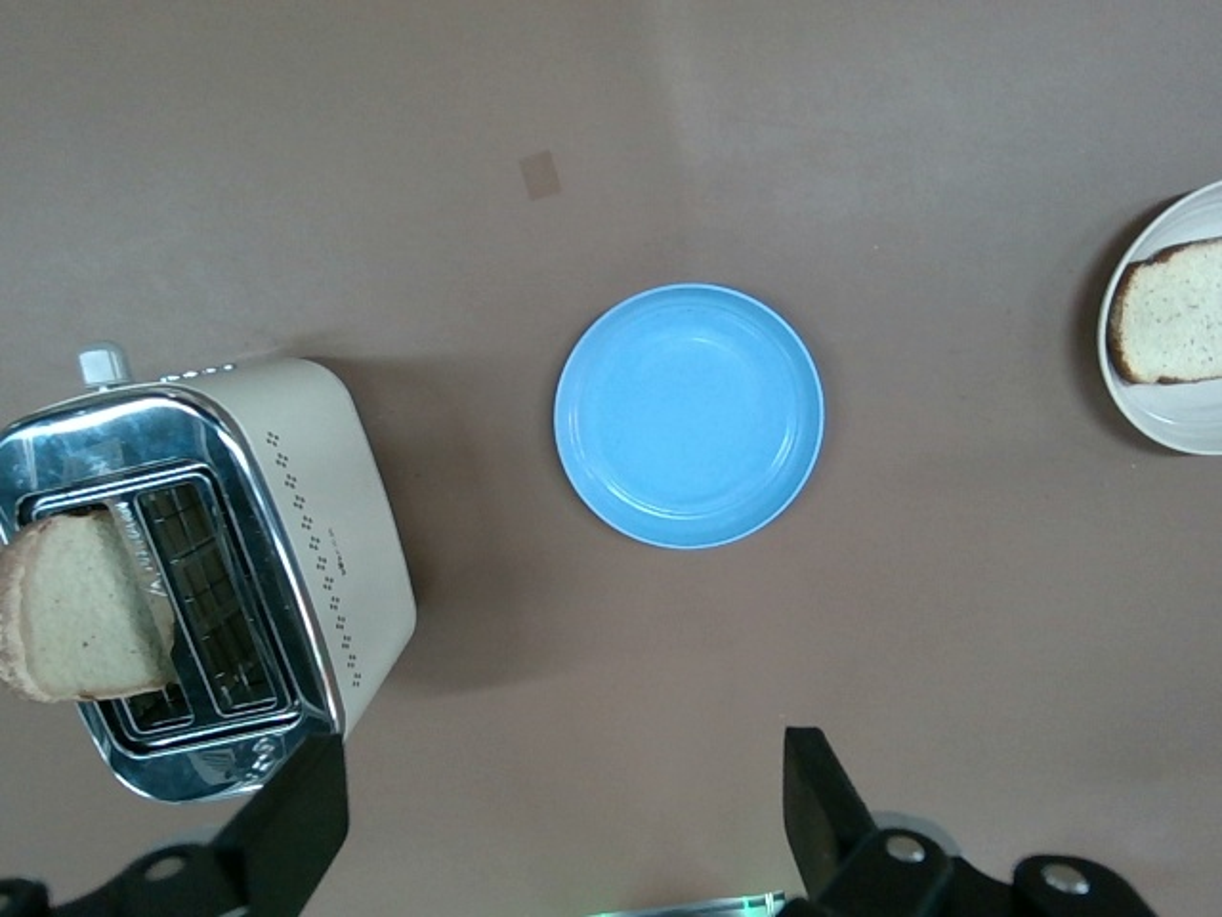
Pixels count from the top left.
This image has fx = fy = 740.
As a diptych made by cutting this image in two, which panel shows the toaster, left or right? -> left
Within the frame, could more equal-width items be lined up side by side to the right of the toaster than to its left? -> yes
